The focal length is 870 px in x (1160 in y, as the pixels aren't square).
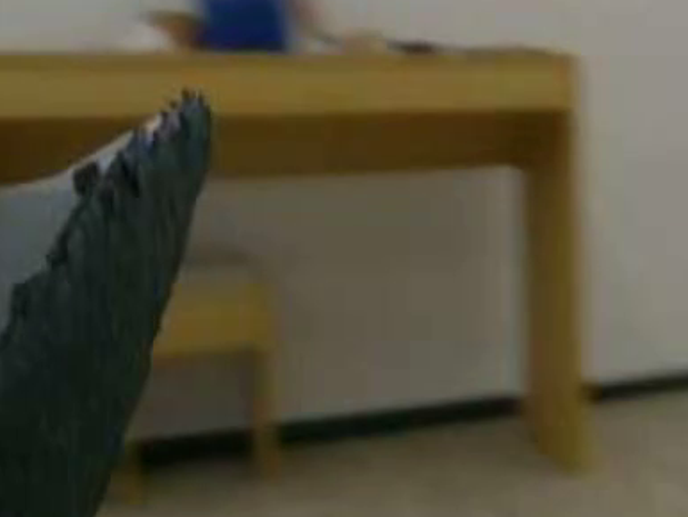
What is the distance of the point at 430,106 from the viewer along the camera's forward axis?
2003 mm

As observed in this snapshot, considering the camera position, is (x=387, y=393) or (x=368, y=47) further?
(x=387, y=393)

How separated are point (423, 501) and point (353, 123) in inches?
28.18

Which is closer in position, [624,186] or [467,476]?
[467,476]

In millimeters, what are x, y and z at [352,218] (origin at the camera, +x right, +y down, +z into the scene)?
(31, -86, 2426)

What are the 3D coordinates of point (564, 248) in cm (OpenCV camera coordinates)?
(53.5, -1.6, 206.2)

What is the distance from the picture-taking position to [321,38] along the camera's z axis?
2.102 m

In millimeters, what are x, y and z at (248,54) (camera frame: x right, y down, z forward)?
(-201, -338, 1942)

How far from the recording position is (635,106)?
248.6cm

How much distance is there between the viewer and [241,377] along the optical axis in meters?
2.371

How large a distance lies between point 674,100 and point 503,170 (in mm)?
564

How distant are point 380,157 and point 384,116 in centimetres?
12.8

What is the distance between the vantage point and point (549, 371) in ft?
7.169

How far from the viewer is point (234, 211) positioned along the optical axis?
2.376 m

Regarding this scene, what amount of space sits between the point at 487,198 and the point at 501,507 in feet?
2.511

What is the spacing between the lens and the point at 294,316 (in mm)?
2414

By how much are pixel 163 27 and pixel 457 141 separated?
79.4 cm

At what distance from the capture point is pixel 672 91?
8.200 feet

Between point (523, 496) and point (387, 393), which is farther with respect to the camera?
point (387, 393)

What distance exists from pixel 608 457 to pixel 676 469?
17.3cm

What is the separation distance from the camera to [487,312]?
249.7 cm
